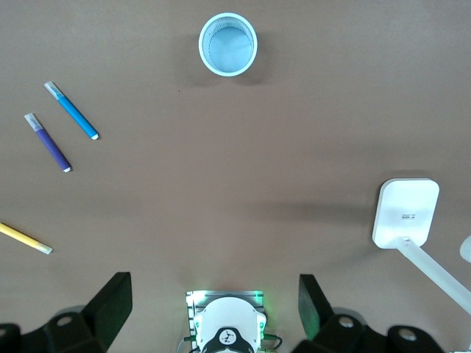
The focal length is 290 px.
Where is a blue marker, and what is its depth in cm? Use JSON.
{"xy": [62, 99], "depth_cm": 55.4}
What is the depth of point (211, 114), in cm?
56.7
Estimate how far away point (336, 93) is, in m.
0.550
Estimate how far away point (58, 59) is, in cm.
53.6
